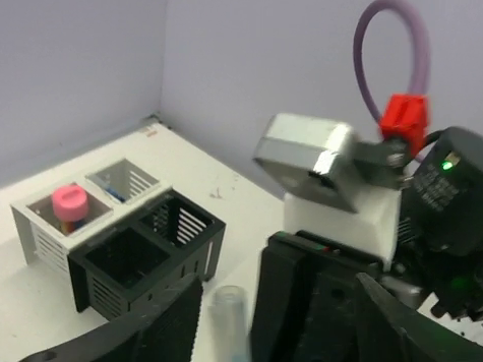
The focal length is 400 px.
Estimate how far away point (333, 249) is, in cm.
18.8
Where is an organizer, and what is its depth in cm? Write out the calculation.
Pixel: (129, 267)
Opposite edges: (76, 306), (214, 217)
Span in pixels = √((214 − 76)² + (306 − 217)²) = 164 px
Real span ≈ 23.4 cm
Distance from the camera = focal length × real span / span in pixels = 400 × 23.4 / 164 = 57.1 cm
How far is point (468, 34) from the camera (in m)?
0.592
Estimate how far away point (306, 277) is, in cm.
18.7
